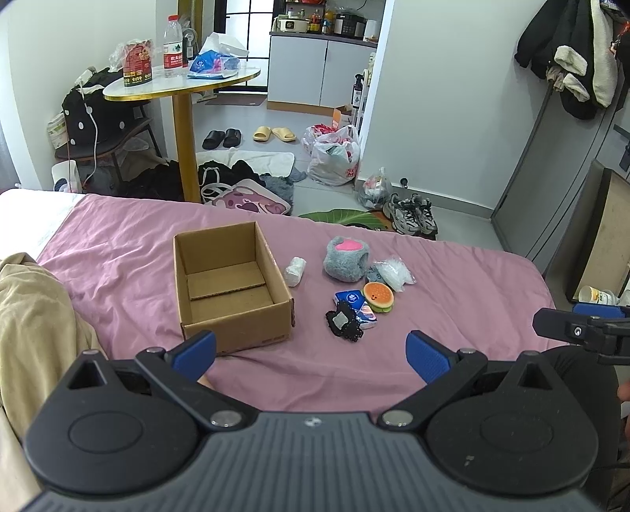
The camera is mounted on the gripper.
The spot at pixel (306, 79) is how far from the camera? 84.4 inches
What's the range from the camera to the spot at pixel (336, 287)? 20.8 inches
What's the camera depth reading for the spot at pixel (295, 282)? 20.1 inches
